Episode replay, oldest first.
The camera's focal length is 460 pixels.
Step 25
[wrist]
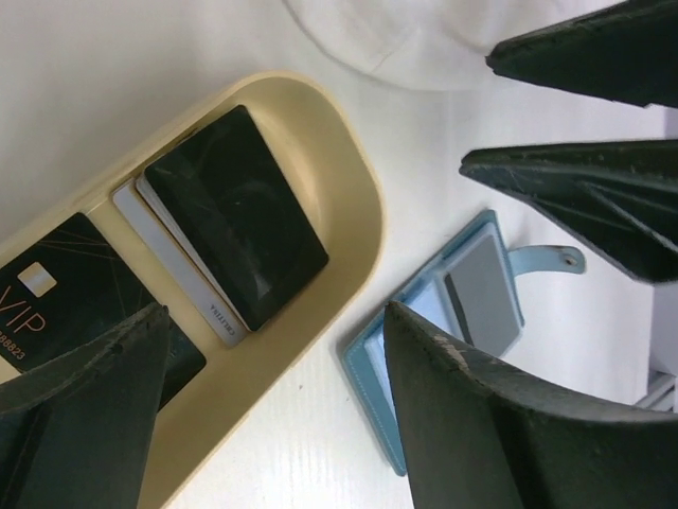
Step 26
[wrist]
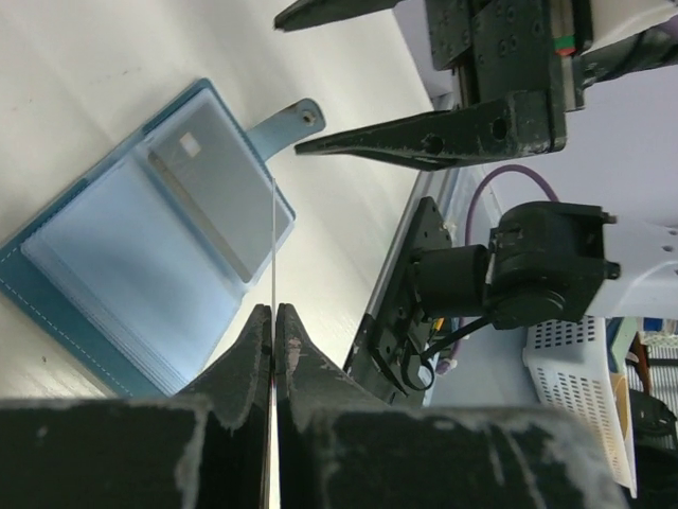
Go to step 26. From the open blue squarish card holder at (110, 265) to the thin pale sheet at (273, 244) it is 10.6 cm.
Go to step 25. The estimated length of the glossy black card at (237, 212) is 8.5 cm.
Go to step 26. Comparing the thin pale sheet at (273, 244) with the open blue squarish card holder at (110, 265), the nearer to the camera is the open blue squarish card holder.
